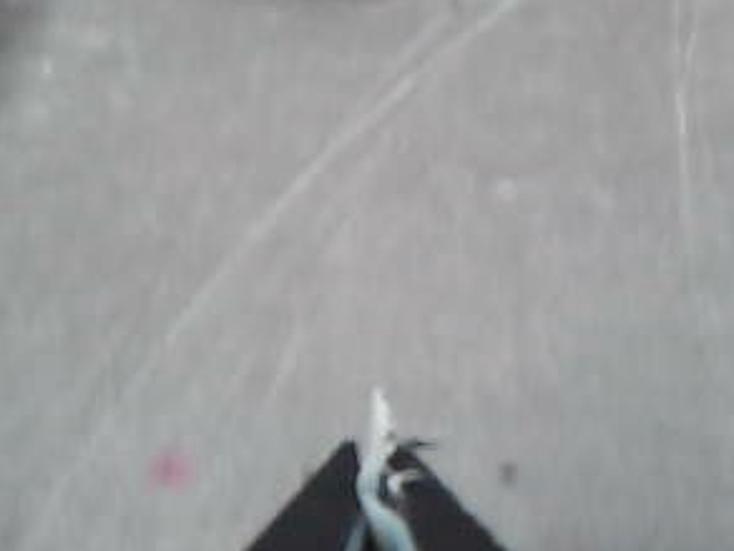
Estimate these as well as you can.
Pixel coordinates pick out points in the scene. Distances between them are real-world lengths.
Between pixel (662,86) and pixel (622,413), how far is it? Roughly is fine. -> Roughly 7 inches in a straight line.
Say the depth of pixel (649,403). Roughly is fine. -> It's roughly 12 inches from the lens.
I want to know how far pixel (662,86) is from the camera. Roughly is fine. -> The depth is 17 inches.
Can you tell how much farther the camera is from pixel (79,245) than from pixel (622,413)? Roughly is fine. -> Something like 2 inches.
Kindly provide the distance between pixel (604,197) and pixel (649,403). Roughly is fine. -> It comes to 4 inches.
Which is at less depth: pixel (157,512) or pixel (539,257)? -> pixel (157,512)
Please tell me the depth of pixel (604,197) as seen from the camera. Roughly is fine. -> Its depth is about 15 inches.
